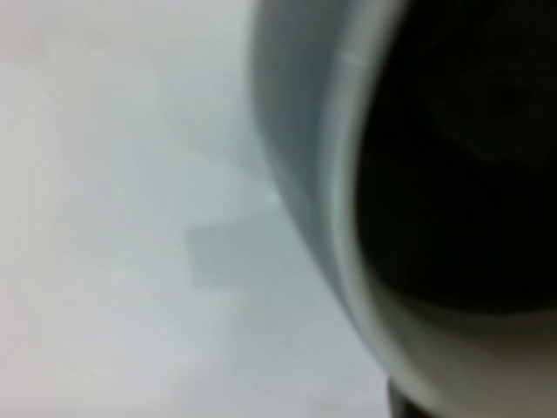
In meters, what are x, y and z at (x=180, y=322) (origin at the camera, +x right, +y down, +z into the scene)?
(-0.032, 0.037, 0.181)

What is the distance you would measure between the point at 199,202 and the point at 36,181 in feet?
0.16

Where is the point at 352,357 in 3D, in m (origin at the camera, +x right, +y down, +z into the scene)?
(0.029, 0.052, 0.192)

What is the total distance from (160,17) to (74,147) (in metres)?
0.04

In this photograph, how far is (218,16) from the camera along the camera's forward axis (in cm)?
14.3

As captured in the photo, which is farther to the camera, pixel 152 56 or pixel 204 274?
pixel 204 274

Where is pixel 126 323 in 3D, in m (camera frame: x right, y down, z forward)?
(-0.050, 0.037, 0.180)

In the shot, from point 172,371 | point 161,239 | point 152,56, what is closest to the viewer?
point 152,56

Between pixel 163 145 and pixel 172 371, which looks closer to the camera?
pixel 163 145

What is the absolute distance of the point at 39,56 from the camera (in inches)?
5.65

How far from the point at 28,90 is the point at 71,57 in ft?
0.05

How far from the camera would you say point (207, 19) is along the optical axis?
143mm

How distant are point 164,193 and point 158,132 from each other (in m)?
0.02

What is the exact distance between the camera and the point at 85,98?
149 mm

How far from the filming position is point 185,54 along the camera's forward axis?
0.15 meters

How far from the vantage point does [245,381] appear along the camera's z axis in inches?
7.62

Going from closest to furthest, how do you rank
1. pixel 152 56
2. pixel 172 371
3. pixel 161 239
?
1. pixel 152 56
2. pixel 161 239
3. pixel 172 371

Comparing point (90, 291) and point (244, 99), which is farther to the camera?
point (90, 291)

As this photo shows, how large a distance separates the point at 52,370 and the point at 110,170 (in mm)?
78

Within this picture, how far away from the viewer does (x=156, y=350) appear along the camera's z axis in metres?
0.18

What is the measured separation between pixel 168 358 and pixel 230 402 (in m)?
0.03

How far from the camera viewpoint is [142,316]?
179 millimetres

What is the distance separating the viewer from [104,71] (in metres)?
0.15
